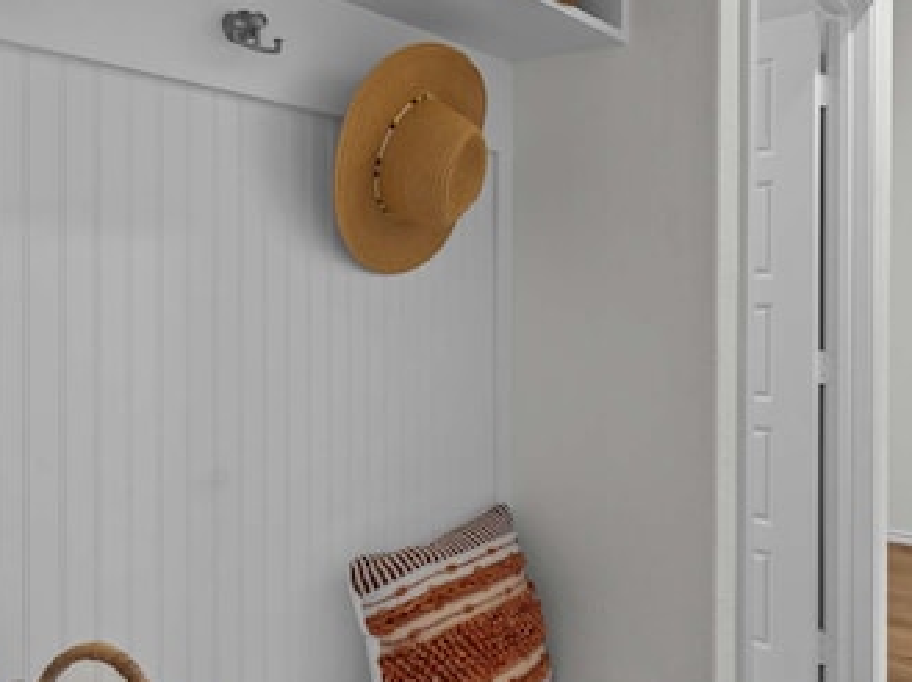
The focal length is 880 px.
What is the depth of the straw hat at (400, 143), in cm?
130.8
